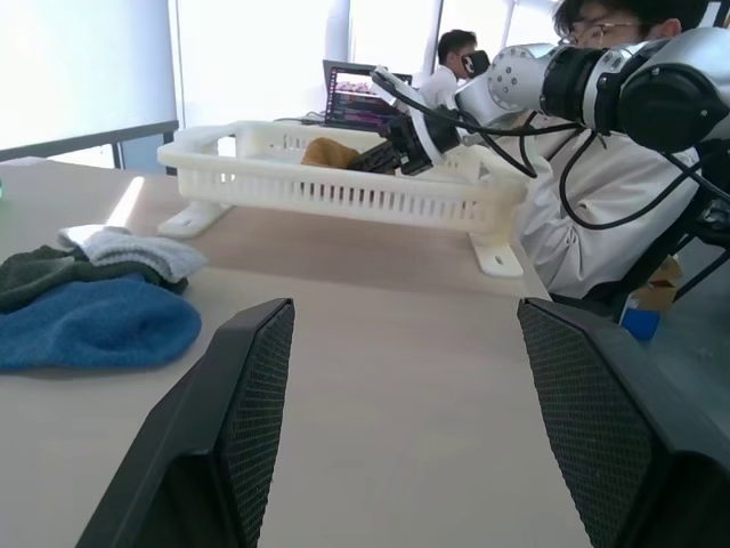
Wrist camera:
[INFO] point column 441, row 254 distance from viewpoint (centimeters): 50.8
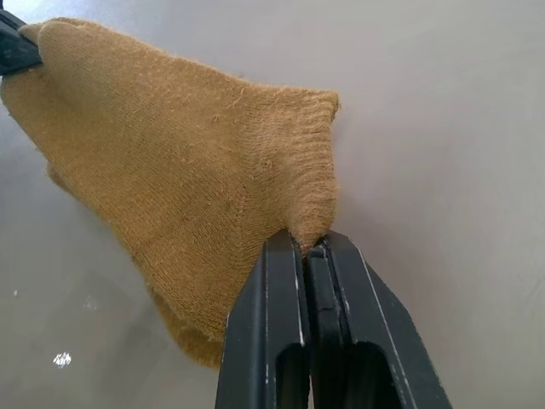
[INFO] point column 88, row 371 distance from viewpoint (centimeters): 13.3
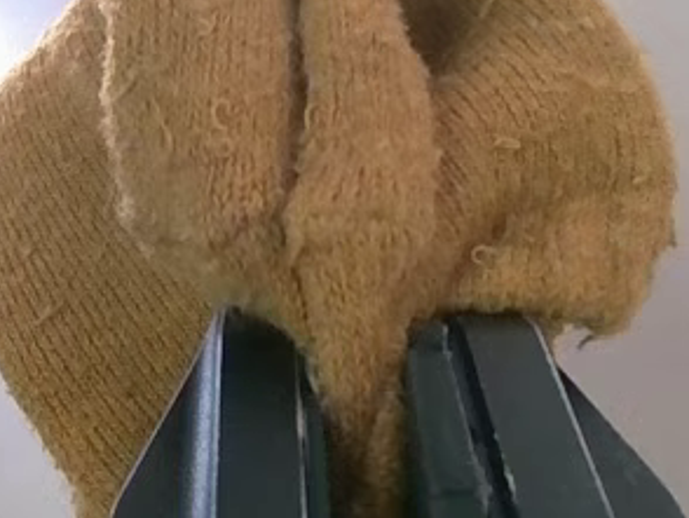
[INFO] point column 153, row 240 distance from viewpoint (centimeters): 8.0
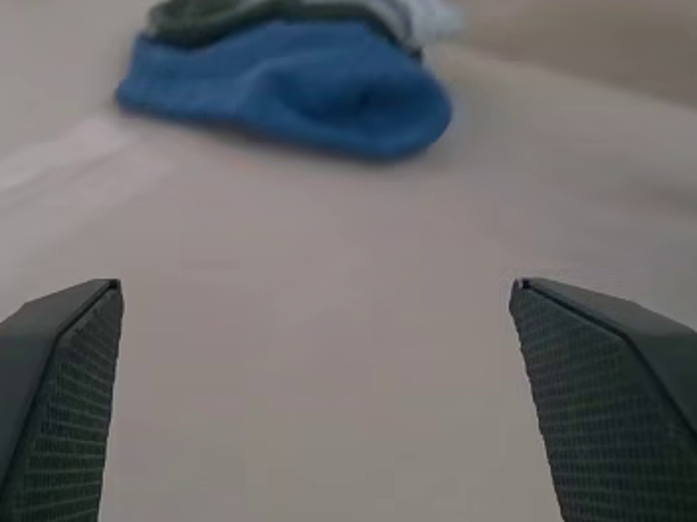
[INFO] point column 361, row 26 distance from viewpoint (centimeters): 35.5
